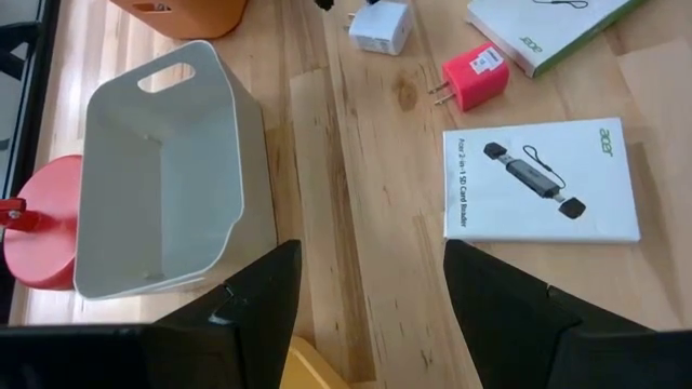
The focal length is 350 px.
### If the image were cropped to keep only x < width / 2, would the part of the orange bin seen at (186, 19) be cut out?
no

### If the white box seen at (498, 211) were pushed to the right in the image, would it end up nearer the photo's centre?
no

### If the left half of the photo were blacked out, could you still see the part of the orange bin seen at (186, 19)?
no

